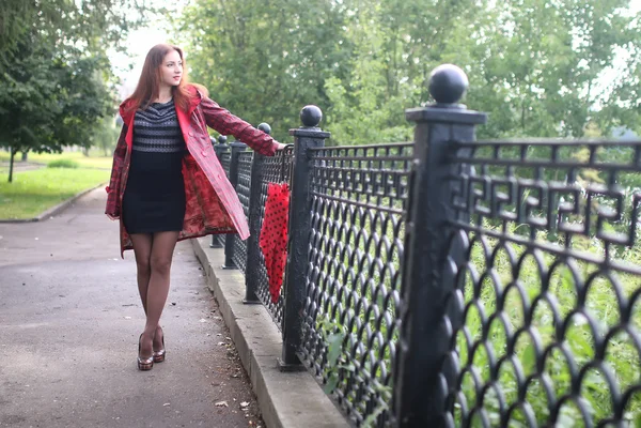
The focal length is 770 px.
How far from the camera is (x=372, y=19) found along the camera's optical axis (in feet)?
72.4

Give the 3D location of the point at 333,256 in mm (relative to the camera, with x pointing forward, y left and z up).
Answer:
(3400, -59, -186)

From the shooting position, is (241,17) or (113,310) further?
(241,17)

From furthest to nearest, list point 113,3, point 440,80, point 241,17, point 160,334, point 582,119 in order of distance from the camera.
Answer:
point 582,119 > point 241,17 > point 113,3 > point 160,334 > point 440,80

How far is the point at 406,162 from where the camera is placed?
2.54m

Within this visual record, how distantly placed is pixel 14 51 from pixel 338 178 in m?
17.1

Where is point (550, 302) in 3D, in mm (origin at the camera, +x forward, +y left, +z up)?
(1673, -500, -191)

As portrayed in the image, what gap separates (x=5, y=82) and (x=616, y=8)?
78.5 feet

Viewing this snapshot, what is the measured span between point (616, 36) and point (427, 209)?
31624 mm

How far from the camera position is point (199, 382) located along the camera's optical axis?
170 inches

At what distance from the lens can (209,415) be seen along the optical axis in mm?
3818

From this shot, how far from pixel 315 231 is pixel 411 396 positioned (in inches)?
63.4

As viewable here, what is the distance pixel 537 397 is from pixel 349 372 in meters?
0.89

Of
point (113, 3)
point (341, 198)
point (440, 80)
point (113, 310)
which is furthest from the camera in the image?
point (113, 3)

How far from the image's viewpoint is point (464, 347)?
9.25 ft

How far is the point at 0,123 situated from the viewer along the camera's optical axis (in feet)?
64.2

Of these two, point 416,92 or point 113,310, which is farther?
point 416,92

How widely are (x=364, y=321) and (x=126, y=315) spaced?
357cm

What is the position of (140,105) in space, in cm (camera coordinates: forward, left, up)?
(435, 102, 61)

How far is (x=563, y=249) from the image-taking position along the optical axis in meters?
1.64

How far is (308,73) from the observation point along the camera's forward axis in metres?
21.0

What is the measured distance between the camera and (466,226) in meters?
2.07

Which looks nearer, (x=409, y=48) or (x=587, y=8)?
(x=409, y=48)
